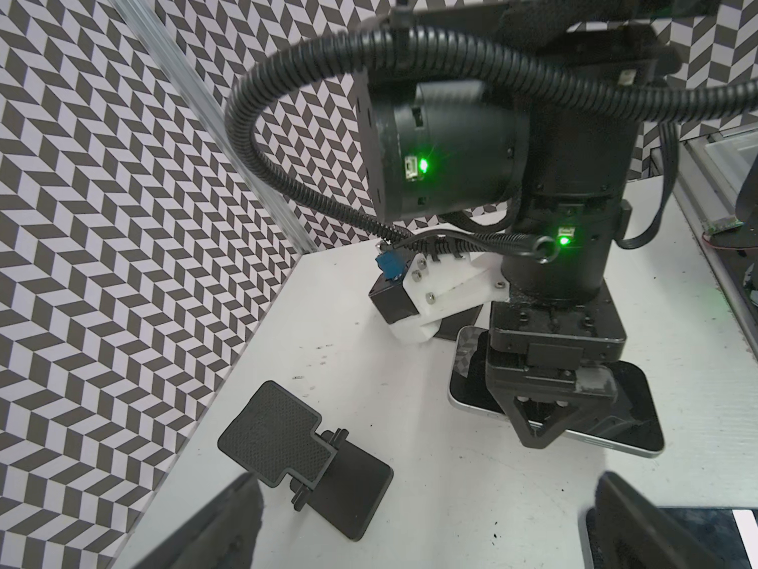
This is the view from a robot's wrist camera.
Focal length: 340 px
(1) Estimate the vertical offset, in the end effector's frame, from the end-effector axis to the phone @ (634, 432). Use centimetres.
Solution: Down 9.2 centimetres
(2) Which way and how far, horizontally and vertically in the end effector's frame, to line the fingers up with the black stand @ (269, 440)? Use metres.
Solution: Left 0.133 metres; down 0.166 metres
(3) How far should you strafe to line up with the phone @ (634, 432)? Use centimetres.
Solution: Right 14.5 centimetres
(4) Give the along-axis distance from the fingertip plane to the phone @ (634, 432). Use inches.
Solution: Approx. 3.8 inches
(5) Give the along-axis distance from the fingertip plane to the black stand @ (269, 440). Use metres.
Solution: Approx. 0.154 metres
